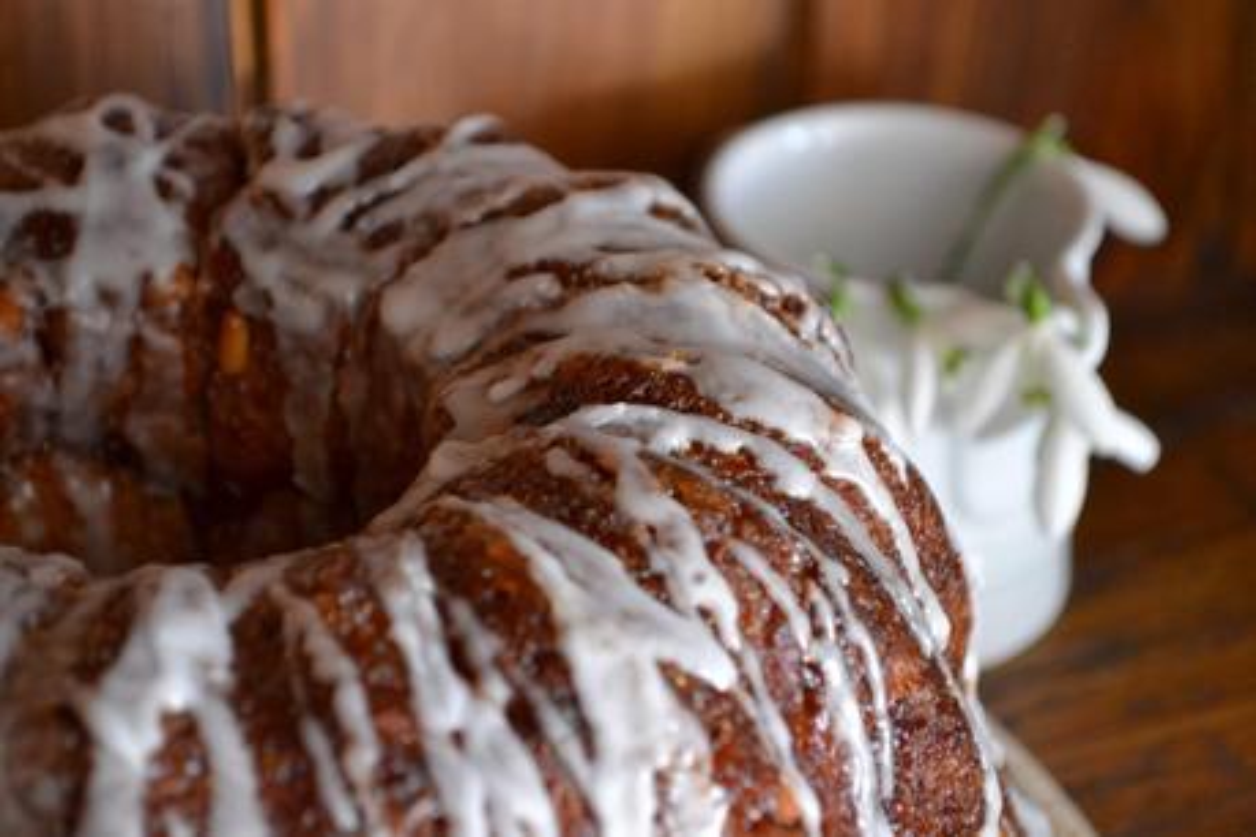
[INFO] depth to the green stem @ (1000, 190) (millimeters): 624
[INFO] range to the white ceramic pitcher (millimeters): 635
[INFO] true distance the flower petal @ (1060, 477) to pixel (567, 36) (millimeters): 117
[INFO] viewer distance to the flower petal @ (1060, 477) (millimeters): 573
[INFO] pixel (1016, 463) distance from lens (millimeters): 582
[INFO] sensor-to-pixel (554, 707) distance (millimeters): 420
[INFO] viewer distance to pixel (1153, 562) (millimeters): 628
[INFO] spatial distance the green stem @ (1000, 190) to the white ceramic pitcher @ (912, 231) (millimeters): 20
